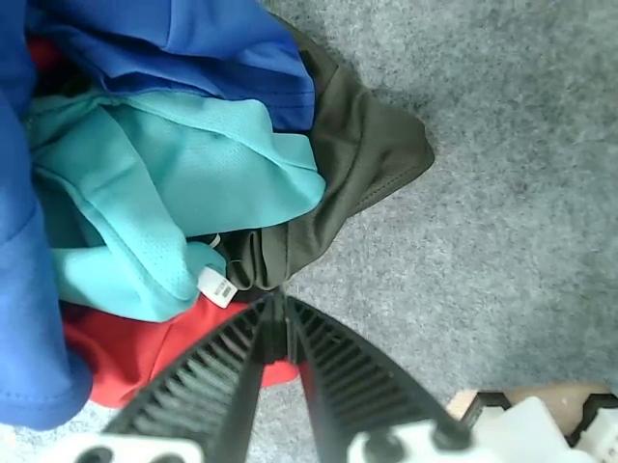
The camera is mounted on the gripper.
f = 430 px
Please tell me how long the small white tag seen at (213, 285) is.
1.4 centimeters
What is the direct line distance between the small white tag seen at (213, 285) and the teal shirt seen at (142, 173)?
4.8 centimeters
